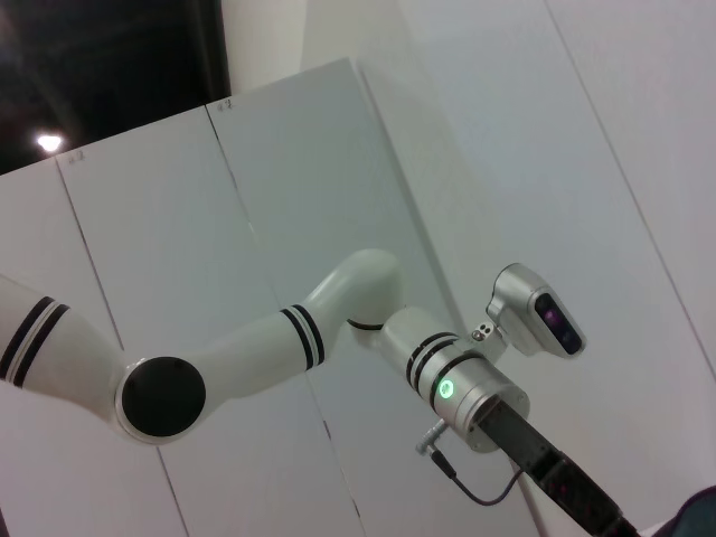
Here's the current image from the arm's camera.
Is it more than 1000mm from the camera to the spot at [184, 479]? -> yes
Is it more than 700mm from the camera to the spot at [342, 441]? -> yes
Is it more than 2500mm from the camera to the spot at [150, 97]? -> yes
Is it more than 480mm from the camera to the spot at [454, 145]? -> yes
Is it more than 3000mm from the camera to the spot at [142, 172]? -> no
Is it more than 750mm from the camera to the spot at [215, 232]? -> yes
